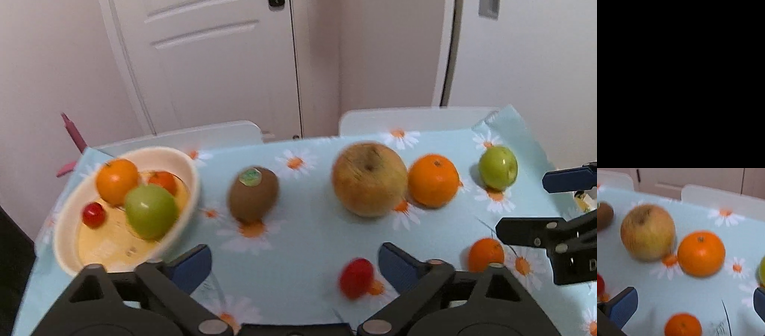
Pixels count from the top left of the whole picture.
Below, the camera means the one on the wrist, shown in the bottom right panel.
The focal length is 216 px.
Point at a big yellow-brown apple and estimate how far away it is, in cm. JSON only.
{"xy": [648, 232], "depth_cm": 24.8}
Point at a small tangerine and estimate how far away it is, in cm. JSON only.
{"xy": [683, 331], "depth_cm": 18.6}
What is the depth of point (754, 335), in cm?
20.9
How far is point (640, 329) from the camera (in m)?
0.216
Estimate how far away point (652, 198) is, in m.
0.389
